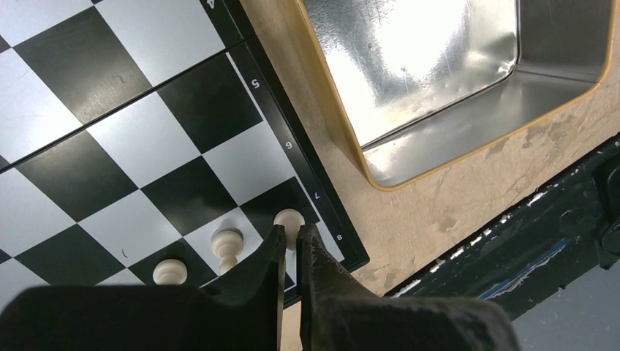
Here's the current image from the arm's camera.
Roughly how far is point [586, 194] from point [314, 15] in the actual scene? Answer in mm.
241

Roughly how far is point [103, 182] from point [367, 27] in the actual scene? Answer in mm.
136

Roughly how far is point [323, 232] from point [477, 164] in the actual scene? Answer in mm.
111

